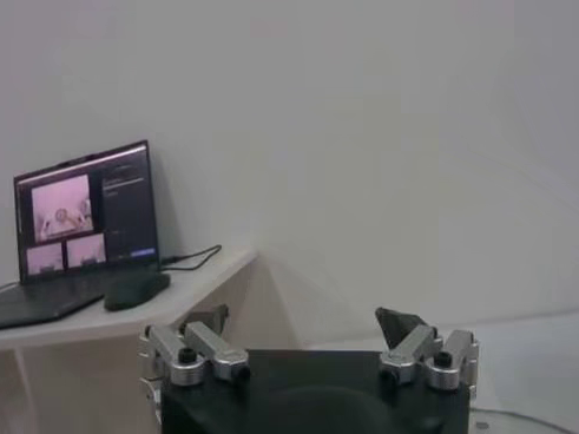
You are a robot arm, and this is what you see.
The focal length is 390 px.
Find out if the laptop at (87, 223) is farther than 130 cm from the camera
No
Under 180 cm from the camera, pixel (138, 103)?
Yes
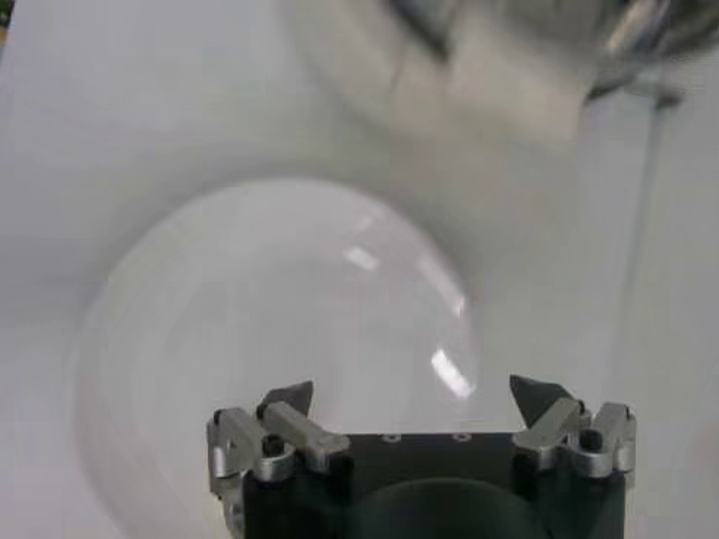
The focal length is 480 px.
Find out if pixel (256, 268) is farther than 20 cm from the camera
Yes
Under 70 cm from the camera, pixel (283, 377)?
Yes
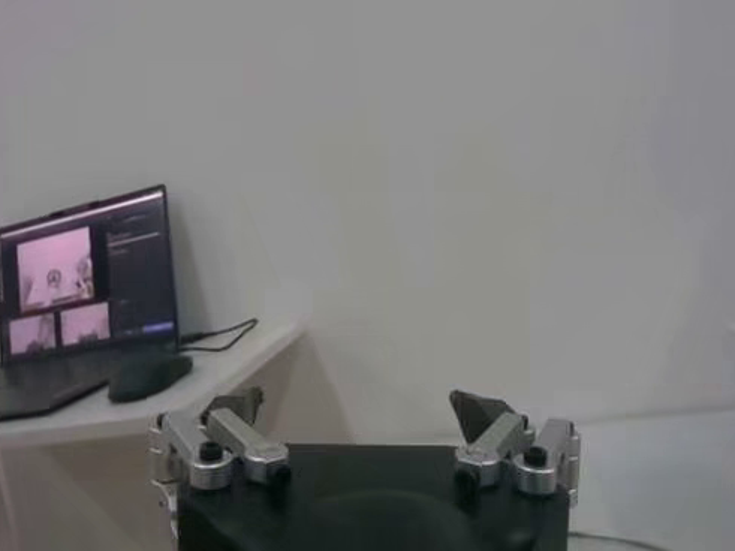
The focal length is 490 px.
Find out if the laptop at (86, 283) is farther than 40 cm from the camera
Yes
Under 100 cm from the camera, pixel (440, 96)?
Yes
